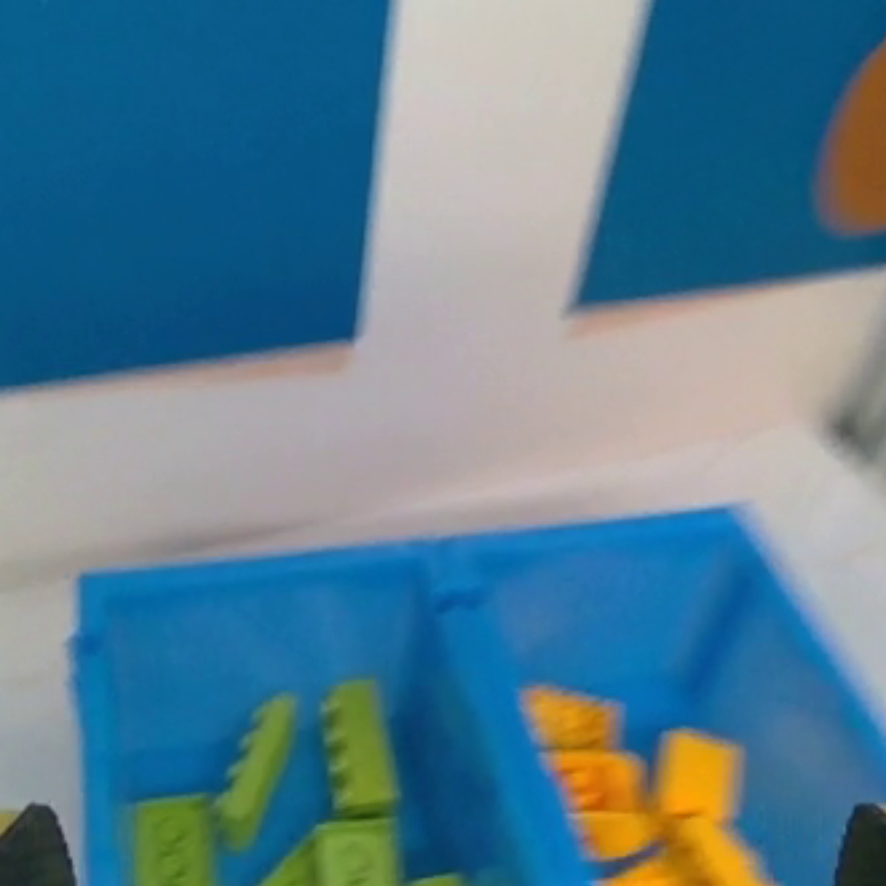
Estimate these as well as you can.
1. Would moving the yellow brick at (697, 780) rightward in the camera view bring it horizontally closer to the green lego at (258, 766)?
no
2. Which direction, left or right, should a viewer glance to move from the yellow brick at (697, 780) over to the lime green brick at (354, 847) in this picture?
left
